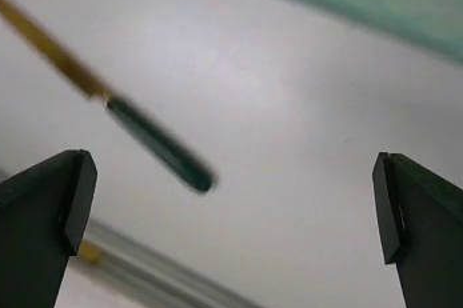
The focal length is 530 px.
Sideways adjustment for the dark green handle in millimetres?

My estimate is 40 millimetres left.

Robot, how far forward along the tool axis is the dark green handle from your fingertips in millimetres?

Still 95 millimetres.

